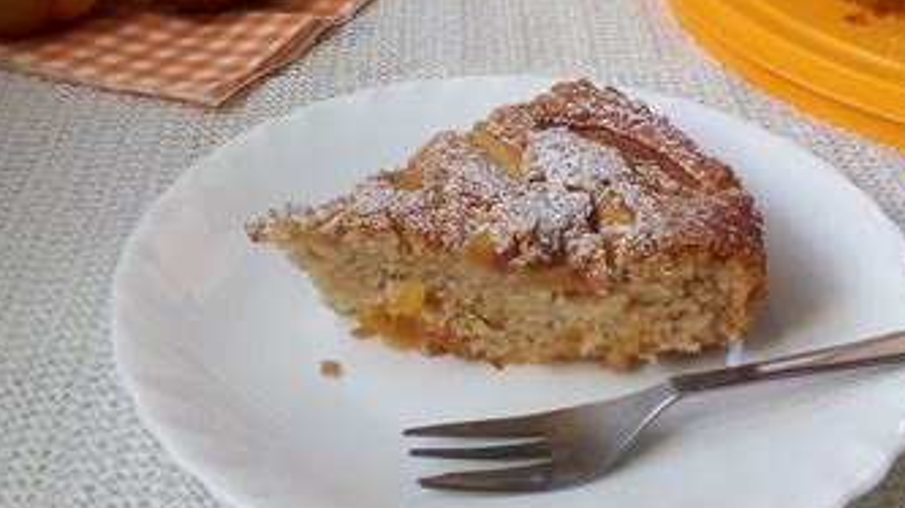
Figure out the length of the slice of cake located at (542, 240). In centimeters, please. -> around 11.8 centimetres
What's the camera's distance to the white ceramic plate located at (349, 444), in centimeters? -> Approximately 42.4 centimetres.
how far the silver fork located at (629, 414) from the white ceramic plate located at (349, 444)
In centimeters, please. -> ~6.1 centimetres
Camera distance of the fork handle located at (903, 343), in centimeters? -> Depth: 43.4 centimetres.
